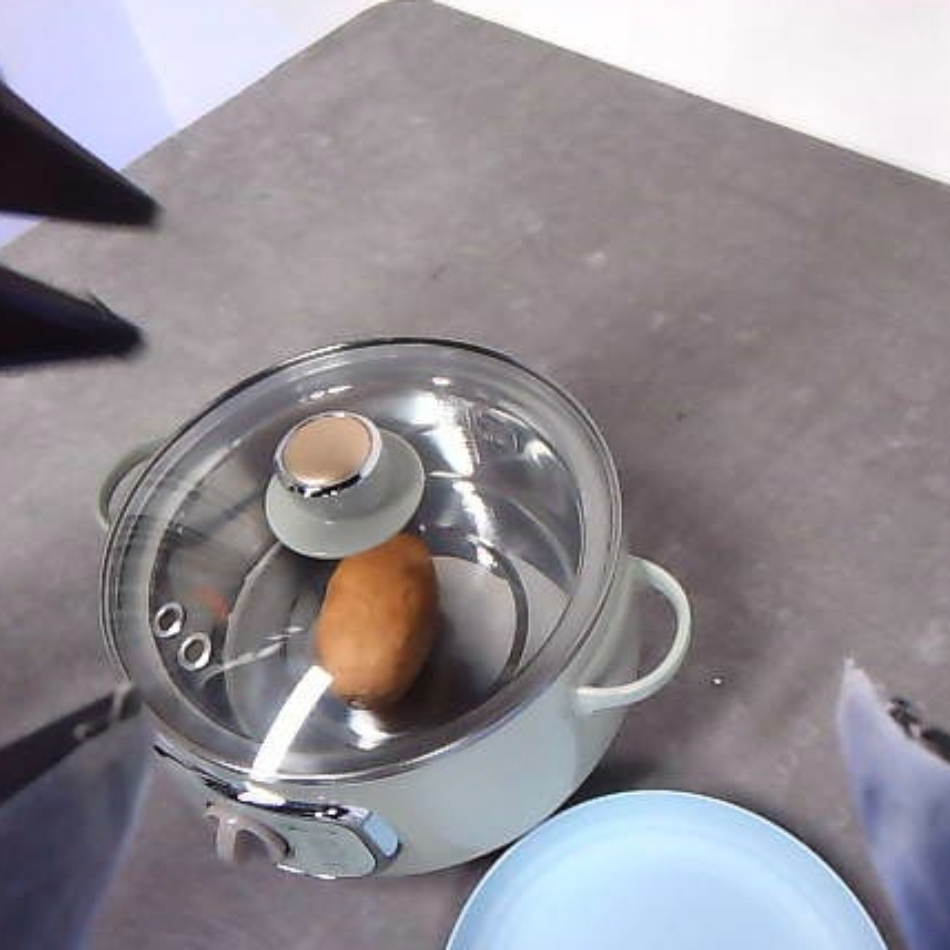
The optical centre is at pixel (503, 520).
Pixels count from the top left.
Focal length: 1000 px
What are the coordinates, in millimeters, of the lid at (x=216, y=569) in a camera-centered frame with axes x right, y down, z forward? (-149, 25, 519)
Determine the vector, in millimeters, from the camera's origin to the potato, with components along x right, y down, z forward. (-59, 52, 461)
